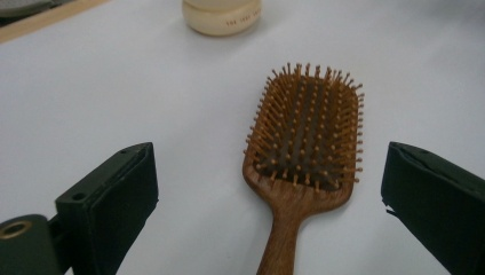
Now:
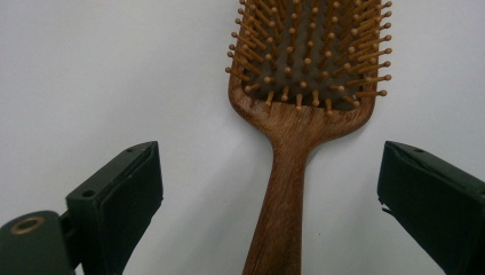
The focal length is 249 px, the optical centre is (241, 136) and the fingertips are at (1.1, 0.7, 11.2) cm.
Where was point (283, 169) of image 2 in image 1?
[280, 231]
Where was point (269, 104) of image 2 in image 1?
[273, 180]
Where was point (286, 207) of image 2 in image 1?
[280, 264]
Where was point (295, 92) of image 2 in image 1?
[293, 173]
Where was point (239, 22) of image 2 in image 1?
[255, 119]
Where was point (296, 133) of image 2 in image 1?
[292, 204]
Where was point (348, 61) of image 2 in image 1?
[331, 155]
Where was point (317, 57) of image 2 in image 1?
[310, 150]
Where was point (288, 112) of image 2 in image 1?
[287, 188]
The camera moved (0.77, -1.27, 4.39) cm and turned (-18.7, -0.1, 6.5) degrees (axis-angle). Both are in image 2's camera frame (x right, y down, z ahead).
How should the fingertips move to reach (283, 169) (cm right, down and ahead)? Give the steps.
Same point in image 1: (280, 231)
Lens distortion: small
With the camera's turn undone = (280, 231) rotated by (18.7, 0.1, -6.5) degrees = (283, 141)
Shift in y = 141 - 169 = -28 px
Pixels from centre = 141 - 136 = 5 px
Depth = (focal length · move down - pixels from centre · move ahead) / shift = (249 · (-1.27) - 5 · 4.39) / (-28) = (-316.23 - 21.95) / (-28) = -338.18 / (-28) = 12.1 cm
Right of the camera = (x - centre x) · depth / focal length = (283 - 241) · 12.1 / 249 = 2.0 cm
Down from the camera = (y - centre y) · depth / focal length = (169 - 136) · 12.1 / 249 = 1.6 cm
From the fingertips = (right, down, depth) - fingertips = (2.0, 1.6, 12.1) - (1.1, 0.7, 11.2) = (0.9, 0.9, 0.9) cm
If I closed now, would that point be between the fingertips? maybe
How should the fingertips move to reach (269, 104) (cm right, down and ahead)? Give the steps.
Same point in image 1: (273, 180)
Lens distortion: small
With the camera's turn undone = (273, 180) rotated by (18.7, 0.1, -6.5) degrees = (274, 94)
Shift in y = 94 - 104 = -10 px
Pixels from centre = 94 - 136 = -42 px
Depth = (focal length · move down - pixels from centre · move ahead) / shift = (249 · (-1.27) - (-42) · 4.39) / (-10) = (-316.23 - (-184.38)) / (-10) = -131.85 / (-10) = 13.2 cm
Right of the camera = (x - centre x) · depth / focal length = (269 - 241) · 13.2 / 249 = 1.5 cm
Down from the camera = (y - centre y) · depth / focal length = (104 - 136) · 13.2 / 249 = -1.7 cm
From the fingertips = (right, down, depth) - fingertips = (1.5, -1.7, 13.2) - (1.1, 0.7, 11.2) = (0.4, -2.4, 2.0) cm
If I closed now, would that point be between the fingertips? no
